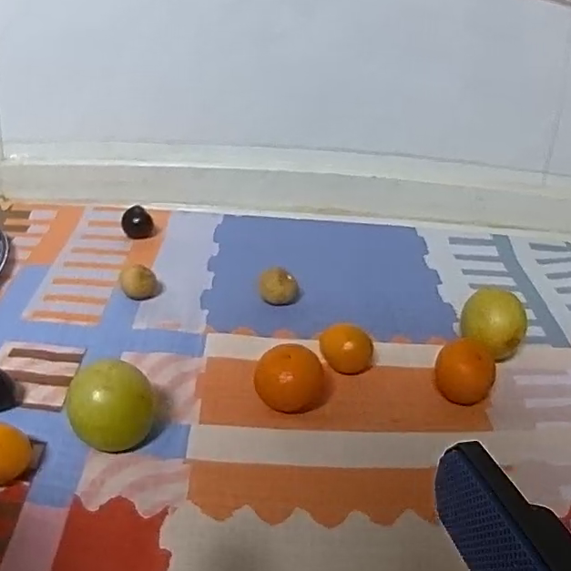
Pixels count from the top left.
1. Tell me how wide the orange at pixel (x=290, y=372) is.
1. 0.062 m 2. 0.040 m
2
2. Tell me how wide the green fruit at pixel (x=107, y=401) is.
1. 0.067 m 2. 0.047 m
2
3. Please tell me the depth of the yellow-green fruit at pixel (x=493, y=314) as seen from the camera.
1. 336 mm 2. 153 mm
1
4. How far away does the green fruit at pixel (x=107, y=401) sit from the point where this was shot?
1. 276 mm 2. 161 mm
1
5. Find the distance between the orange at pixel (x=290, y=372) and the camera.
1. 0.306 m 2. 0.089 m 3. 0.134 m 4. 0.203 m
1
